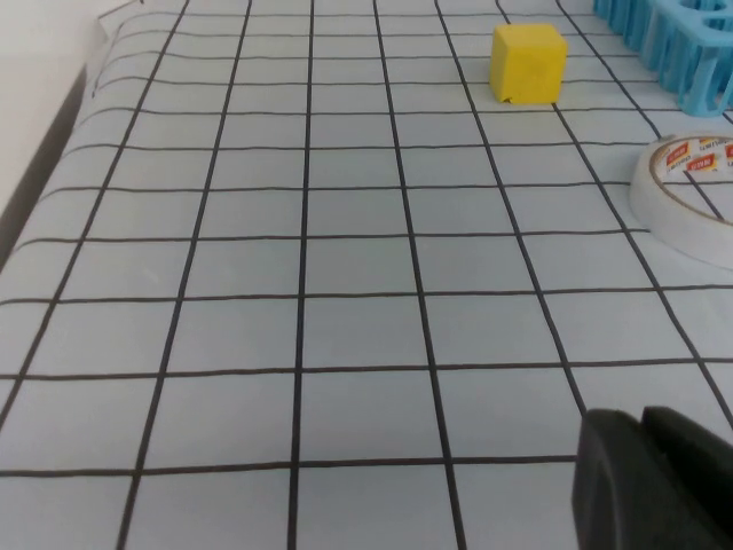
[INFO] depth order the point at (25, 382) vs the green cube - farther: Not visible
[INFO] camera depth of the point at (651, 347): 272 millimeters
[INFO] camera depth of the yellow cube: 419 millimeters
